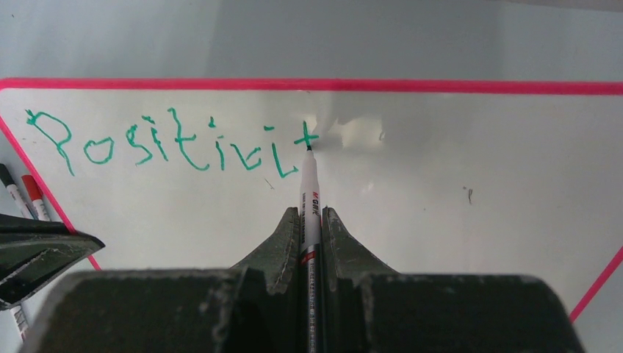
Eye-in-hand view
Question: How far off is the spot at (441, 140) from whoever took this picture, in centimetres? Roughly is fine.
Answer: 18 centimetres

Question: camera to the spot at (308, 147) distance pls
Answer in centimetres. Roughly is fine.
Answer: 19 centimetres

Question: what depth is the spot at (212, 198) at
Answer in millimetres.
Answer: 227 millimetres

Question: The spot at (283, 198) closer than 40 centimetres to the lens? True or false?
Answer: True

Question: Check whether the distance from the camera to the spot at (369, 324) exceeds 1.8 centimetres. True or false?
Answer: True

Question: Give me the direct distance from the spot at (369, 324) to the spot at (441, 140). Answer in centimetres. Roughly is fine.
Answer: 17 centimetres

